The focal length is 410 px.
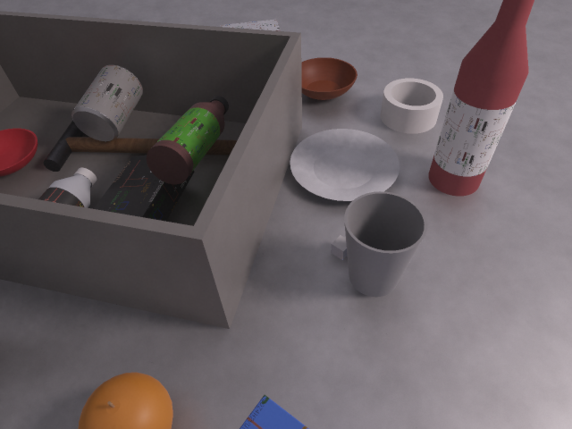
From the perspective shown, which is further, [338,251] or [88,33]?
[88,33]

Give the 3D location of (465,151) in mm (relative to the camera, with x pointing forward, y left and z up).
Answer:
(552, -240, 85)

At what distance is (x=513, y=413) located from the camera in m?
0.41

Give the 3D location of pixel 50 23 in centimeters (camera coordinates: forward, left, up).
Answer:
(69.1, 39.6, 32.1)

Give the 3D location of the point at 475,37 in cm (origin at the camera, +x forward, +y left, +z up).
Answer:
(93.9, -43.1, 40.5)

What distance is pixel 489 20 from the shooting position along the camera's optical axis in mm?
993

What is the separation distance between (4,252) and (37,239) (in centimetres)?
8.2

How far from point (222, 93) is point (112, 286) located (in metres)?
0.39

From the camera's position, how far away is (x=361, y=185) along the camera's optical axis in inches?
24.77

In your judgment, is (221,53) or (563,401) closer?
(563,401)

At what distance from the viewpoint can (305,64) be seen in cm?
82.3

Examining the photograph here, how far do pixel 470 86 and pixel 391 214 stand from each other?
0.597 feet

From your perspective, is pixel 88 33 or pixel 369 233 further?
pixel 88 33

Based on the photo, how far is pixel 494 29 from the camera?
1.511ft

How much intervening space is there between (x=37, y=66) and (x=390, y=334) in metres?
0.77

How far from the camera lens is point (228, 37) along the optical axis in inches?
24.88

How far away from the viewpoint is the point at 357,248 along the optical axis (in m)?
0.43

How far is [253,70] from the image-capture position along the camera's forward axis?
26.14 inches

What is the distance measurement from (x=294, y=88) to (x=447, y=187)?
27.2 centimetres

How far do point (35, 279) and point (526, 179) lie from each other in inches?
27.76

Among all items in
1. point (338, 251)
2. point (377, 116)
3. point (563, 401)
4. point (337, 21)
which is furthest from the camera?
point (337, 21)

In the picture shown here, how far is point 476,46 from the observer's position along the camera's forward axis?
48.4cm

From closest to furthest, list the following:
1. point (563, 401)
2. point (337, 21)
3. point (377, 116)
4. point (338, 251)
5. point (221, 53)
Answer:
point (563, 401) < point (338, 251) < point (221, 53) < point (377, 116) < point (337, 21)
